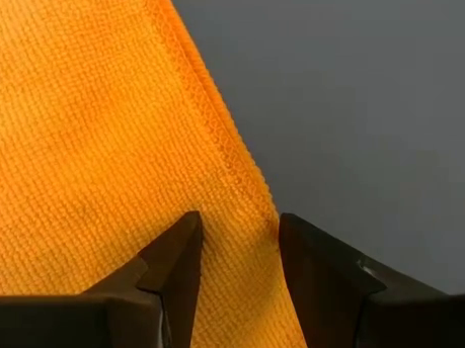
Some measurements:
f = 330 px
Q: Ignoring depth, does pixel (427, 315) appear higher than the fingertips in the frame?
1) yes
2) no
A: 2) no
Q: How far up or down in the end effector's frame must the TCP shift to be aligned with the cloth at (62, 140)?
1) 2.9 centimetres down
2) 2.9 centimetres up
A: 2) 2.9 centimetres up
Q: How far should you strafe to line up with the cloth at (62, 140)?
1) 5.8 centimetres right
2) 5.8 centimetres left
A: 2) 5.8 centimetres left
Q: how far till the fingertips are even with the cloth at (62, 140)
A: 0.8 centimetres.
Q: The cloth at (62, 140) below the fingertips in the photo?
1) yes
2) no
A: 2) no
